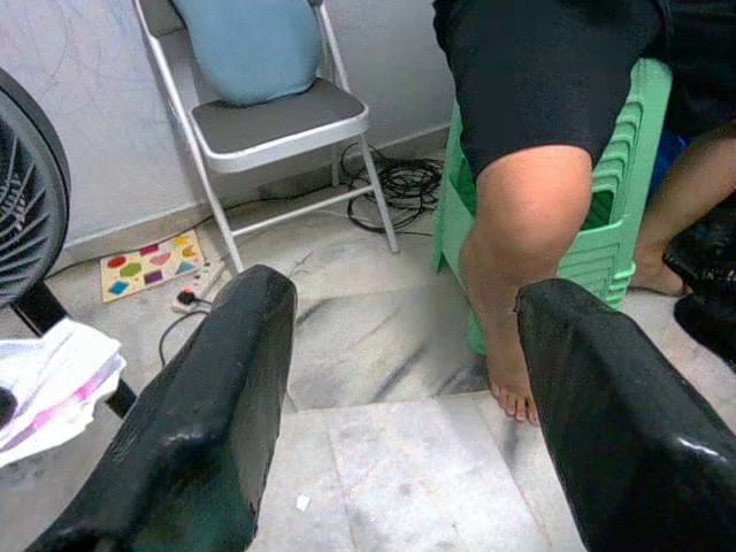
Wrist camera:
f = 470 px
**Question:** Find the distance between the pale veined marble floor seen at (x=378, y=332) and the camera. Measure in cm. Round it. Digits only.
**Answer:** 106

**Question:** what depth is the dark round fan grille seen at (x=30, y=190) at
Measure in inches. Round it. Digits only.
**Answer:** 16

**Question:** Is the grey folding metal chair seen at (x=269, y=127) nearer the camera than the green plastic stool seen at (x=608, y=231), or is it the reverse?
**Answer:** green plastic stool

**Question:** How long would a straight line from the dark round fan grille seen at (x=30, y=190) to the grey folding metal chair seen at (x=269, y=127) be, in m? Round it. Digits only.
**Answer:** 0.65

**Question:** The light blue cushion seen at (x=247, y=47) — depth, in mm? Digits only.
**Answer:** 1030

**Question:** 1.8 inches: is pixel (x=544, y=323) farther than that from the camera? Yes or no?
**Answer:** Yes

